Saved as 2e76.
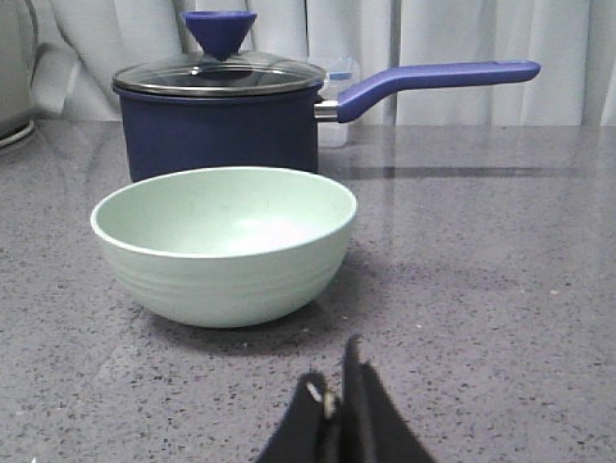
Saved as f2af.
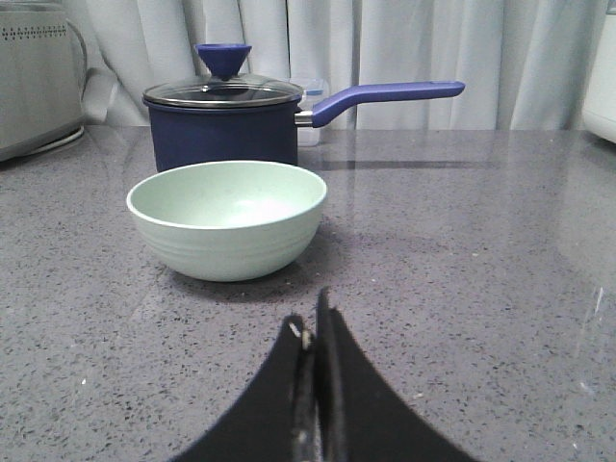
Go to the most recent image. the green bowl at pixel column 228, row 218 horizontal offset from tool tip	left: 2.7 inches
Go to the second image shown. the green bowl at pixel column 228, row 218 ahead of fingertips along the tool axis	10.4 inches
